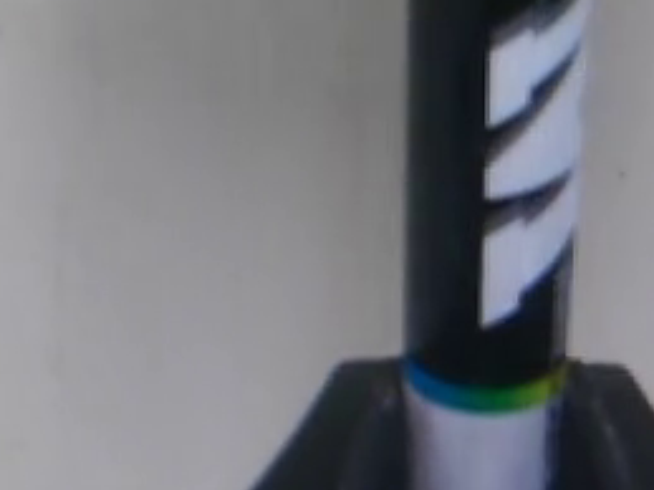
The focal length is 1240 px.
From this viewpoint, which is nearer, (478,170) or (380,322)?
(478,170)

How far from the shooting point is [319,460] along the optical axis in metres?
0.097

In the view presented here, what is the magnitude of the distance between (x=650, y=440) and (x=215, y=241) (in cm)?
7.1

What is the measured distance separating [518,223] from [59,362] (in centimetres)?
8.5

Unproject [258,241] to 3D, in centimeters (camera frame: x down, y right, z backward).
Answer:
(-0.1, -0.8, -15.5)

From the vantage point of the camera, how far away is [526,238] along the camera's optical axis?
0.317 ft

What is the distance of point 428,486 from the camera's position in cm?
10.8

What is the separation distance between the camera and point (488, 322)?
0.326ft

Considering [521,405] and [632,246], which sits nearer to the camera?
[521,405]

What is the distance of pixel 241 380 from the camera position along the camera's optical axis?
16.3 cm

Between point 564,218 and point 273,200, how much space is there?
6.0 cm

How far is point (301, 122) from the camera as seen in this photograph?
0.486ft

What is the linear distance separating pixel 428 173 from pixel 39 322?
0.257 ft

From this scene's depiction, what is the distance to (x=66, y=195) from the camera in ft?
0.507

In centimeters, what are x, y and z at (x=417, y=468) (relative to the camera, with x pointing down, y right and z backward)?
(1.9, 0.8, -10.9)

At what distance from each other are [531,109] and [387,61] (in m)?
0.054

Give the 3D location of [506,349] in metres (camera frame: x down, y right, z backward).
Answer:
(0.008, 0.014, -0.100)

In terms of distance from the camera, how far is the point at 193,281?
15.8 centimetres

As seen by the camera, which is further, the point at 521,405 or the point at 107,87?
the point at 107,87

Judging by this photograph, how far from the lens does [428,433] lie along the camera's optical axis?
0.106 meters
